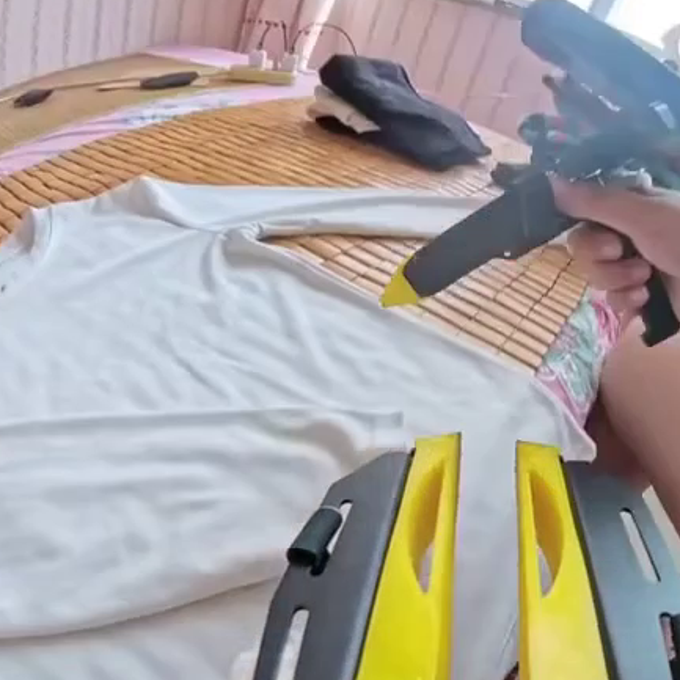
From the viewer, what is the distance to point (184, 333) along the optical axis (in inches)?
15.22

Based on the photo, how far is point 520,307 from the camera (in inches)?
18.65

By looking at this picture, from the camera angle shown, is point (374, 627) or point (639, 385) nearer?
point (374, 627)

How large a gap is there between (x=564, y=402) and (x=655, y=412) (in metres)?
0.097

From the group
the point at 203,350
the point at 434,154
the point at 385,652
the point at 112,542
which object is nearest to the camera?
the point at 385,652

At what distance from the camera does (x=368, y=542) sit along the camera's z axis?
82 millimetres

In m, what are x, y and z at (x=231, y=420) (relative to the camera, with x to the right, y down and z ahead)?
(-0.079, 0.054, 0.318)

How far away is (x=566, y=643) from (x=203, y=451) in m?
0.276

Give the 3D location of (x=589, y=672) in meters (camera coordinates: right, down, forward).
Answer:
(0.034, 0.050, 0.046)

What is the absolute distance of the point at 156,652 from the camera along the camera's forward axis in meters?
0.197

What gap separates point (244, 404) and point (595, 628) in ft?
0.978

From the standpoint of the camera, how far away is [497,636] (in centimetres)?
22.7

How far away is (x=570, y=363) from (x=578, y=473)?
1.258 ft

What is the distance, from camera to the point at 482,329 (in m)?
0.430

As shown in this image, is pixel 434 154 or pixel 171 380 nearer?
pixel 171 380

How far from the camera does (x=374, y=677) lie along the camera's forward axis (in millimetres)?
56

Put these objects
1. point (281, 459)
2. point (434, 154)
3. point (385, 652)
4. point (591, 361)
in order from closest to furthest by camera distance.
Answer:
point (385, 652)
point (281, 459)
point (591, 361)
point (434, 154)

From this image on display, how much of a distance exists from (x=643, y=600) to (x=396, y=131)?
871 millimetres

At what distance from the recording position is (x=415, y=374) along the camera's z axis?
36.5cm

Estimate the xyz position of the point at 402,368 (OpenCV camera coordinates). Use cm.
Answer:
(5.1, 2.3, 36.9)

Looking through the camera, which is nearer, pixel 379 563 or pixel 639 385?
pixel 379 563

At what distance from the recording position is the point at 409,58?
1.735m

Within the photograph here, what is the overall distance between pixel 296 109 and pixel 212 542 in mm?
1003
